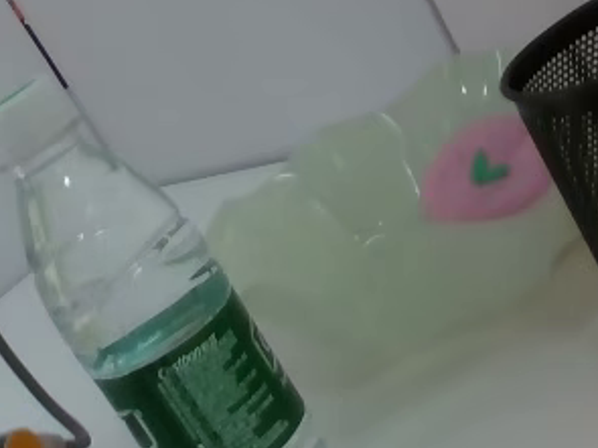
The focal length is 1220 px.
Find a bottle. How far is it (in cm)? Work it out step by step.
Pixel: (138, 296)
Opposite edges: (78, 355), (220, 268)
Size in pixels = √((220 - 78)² + (355 - 268)²) = 167 px
Real size ≈ 5.7 cm
Distance from the camera = focal length × real size / size in pixels = 1220 × 5.7 / 167 = 41.6 cm
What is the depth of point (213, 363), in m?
0.412
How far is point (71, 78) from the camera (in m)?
0.987
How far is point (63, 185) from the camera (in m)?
0.405
